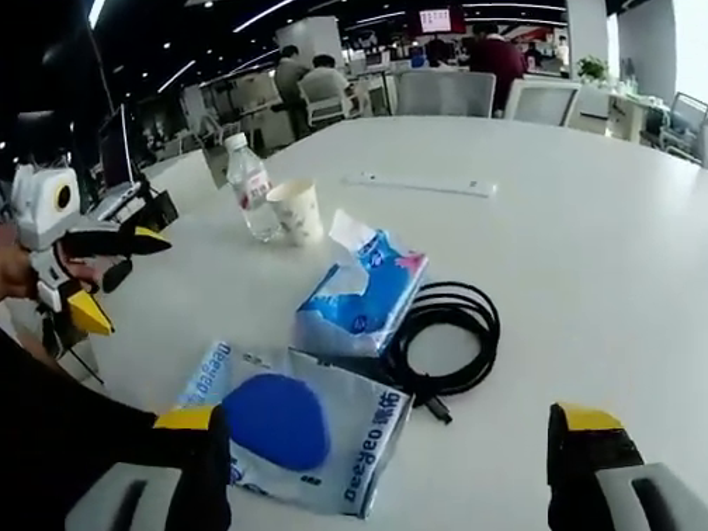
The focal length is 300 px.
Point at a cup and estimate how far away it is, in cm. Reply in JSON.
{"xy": [292, 200], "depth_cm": 37.8}
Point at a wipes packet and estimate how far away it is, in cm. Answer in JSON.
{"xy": [315, 429], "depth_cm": 21.1}
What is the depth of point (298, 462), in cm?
19.2
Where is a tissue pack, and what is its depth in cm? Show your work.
Location: (358, 305)
Edge pixels: (322, 281), (404, 313)
Span in pixels = sqrt((404 - 322)^2 + (313 - 281)^2) = 88 px
Actual span: about 7.7 cm
Distance from the camera = focal length * actual span / span in pixels = 300 * 7.7 / 88 = 26.2 cm
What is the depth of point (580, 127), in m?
3.191
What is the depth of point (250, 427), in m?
0.216
